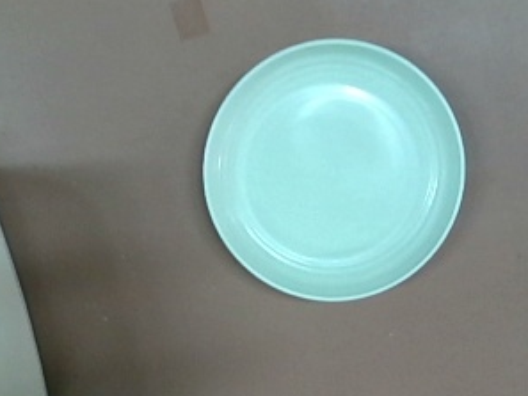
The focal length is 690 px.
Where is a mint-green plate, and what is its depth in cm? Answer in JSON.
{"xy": [333, 153], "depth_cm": 54.0}
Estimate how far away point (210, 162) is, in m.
0.529
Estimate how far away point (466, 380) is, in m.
0.585
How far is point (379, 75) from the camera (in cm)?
52.3
